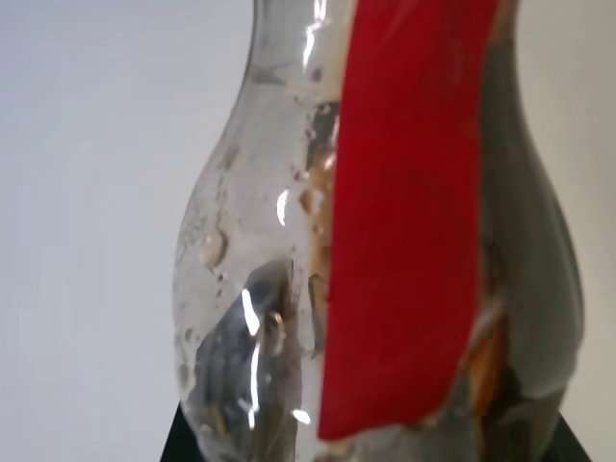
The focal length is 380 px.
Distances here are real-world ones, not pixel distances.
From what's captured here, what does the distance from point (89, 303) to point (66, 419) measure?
0.090 metres

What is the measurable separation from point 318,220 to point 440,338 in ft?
0.232

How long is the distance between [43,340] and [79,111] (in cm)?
18.2

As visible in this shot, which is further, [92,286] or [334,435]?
[92,286]

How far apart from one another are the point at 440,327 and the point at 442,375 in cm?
5.6

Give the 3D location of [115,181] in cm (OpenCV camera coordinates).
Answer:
(-15.1, -4.0, 29.3)

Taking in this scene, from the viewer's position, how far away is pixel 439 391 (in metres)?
0.070

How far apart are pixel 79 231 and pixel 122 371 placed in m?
0.114

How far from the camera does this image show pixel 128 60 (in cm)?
29.1

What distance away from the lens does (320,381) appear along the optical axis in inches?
2.82

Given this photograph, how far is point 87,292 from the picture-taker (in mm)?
291

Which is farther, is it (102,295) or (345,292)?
(102,295)

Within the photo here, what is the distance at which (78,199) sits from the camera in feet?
0.963

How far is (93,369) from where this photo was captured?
0.287 meters

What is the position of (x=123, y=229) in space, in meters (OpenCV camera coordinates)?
(-0.144, -0.002, 0.292)

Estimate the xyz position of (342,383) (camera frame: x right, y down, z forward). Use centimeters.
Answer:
(0.7, 3.0, 7.5)

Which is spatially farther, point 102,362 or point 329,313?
point 102,362

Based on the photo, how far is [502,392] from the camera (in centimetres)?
9.1

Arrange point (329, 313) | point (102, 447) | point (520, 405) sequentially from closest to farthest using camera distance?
point (520, 405) → point (329, 313) → point (102, 447)

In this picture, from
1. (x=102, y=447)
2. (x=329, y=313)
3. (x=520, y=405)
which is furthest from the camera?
(x=102, y=447)

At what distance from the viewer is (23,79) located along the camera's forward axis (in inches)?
11.67

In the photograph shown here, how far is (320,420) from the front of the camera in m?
0.069

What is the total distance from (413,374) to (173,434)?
0.048 metres
